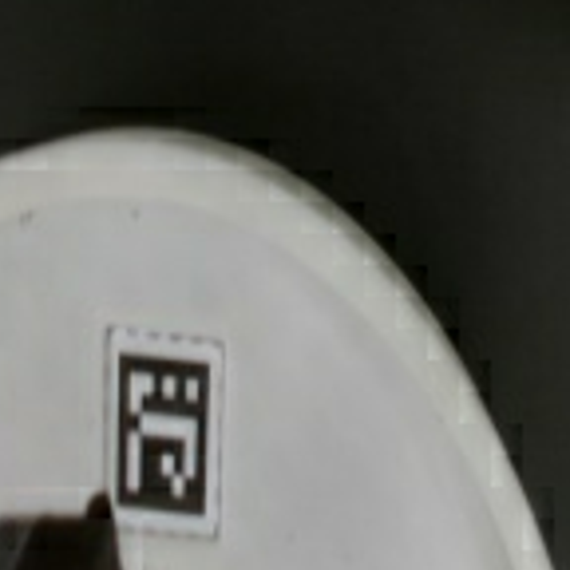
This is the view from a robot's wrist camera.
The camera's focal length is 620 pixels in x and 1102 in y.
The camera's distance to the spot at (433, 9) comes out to 5.2 in.
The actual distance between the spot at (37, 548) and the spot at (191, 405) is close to 2.5 in.
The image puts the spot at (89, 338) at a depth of 5.5 in.
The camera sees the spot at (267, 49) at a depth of 5.4 in.
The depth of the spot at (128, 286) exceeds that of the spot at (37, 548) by 2.3 in.
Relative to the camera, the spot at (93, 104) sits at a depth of 5.6 in.
